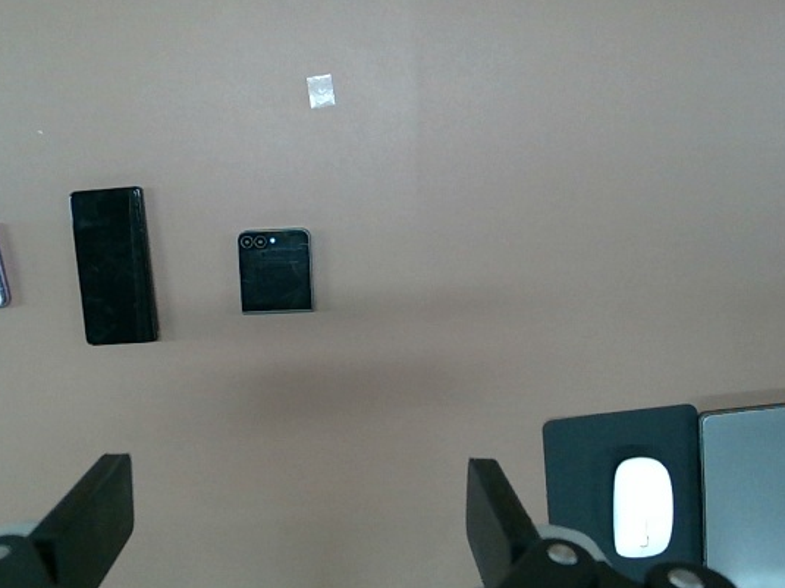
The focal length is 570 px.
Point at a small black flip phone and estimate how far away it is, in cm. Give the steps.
Pixel: (276, 270)
Opposite edges: (273, 229), (277, 311)
Size in the image = √((277 − 273)² + (311 − 229)²) = 82 px
Actual size ≈ 8.3 cm
Distance = focal length × actual size / size in the image = 570 × 8.3 / 82 = 57.7 cm
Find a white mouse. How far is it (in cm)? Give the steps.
Pixel: (643, 508)
Opposite edges: (612, 507), (672, 507)
Size in the image = 672 − 612 = 60 px
Actual size ≈ 6.2 cm
Distance = focal length × actual size / size in the image = 570 × 6.2 / 60 = 58.9 cm
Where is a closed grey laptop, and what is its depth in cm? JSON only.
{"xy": [750, 486], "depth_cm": 59.2}
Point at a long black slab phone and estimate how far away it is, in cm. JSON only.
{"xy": [113, 266], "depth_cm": 57.0}
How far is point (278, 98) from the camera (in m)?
0.553
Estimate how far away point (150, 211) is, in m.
0.570
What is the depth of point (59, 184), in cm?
56.7
